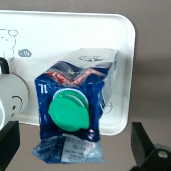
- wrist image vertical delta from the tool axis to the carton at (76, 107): up: 2.3 cm
